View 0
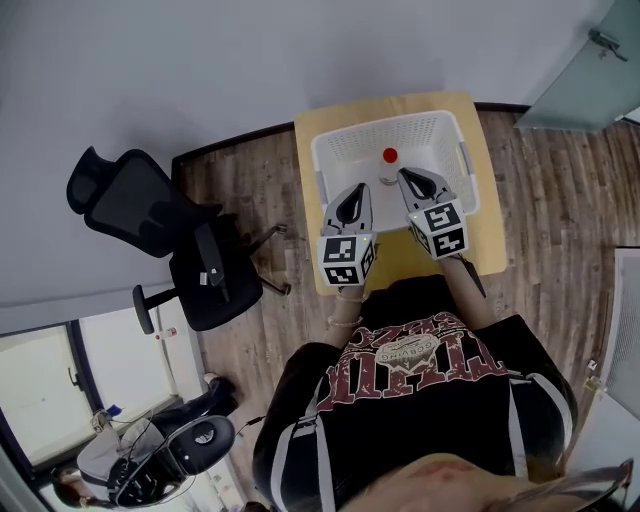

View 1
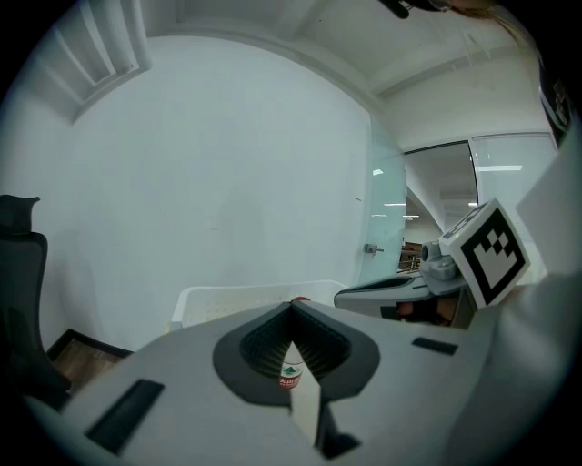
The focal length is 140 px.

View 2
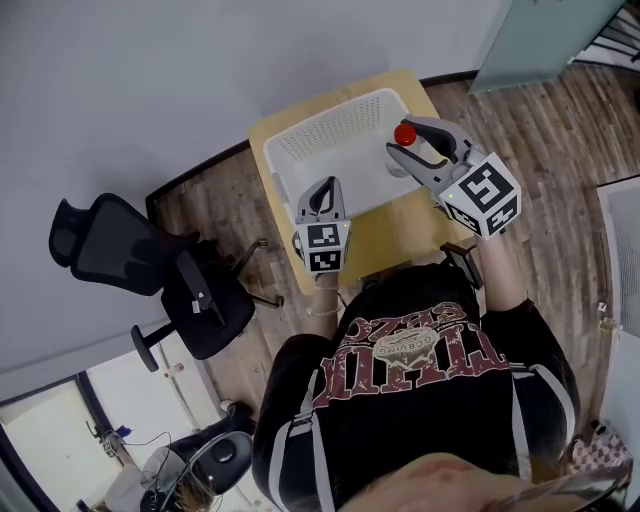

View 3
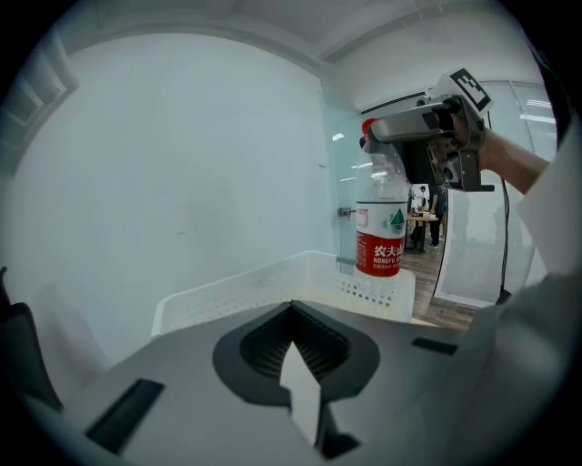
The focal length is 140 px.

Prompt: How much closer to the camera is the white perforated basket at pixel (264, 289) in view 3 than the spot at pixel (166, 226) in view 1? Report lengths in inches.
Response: 9.7 in

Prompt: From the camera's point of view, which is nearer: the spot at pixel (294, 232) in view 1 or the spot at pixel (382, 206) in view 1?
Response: the spot at pixel (294, 232) in view 1

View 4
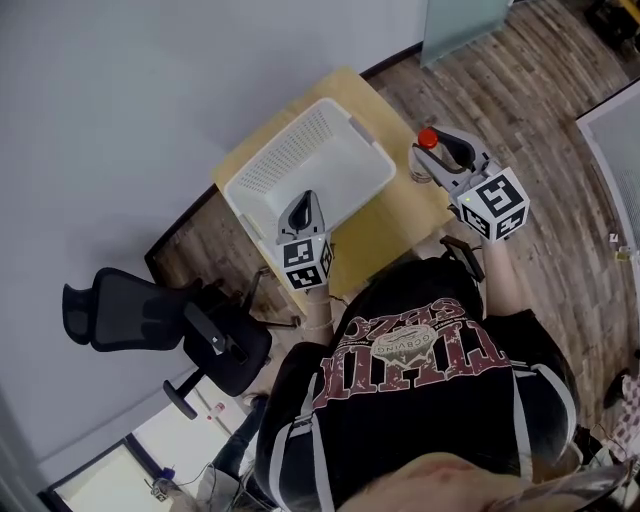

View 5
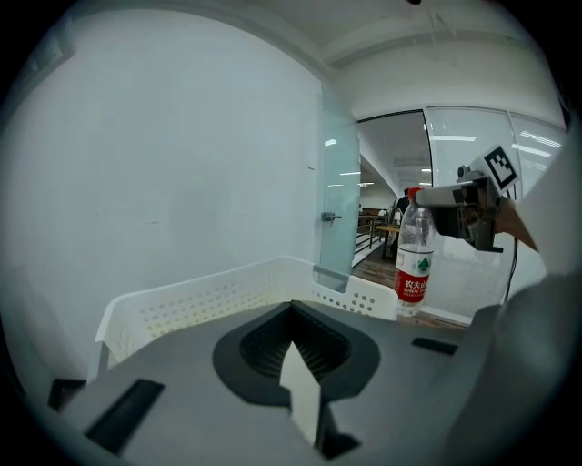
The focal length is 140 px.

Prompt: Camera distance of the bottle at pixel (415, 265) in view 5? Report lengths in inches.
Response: about 6.5 in

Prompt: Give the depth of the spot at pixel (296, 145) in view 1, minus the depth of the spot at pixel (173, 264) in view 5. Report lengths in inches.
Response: 10.3 in

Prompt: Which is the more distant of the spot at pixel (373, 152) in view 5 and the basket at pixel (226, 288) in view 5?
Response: the spot at pixel (373, 152) in view 5

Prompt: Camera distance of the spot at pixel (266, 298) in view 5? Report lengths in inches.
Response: about 12.7 in

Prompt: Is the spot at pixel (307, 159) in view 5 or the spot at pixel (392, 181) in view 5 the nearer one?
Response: the spot at pixel (307, 159) in view 5

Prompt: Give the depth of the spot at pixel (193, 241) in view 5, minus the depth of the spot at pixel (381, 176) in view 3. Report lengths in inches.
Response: 18.2 in

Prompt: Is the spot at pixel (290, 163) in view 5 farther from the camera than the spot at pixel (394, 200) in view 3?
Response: yes

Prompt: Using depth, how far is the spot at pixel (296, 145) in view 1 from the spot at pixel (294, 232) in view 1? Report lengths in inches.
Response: about 22.3 in

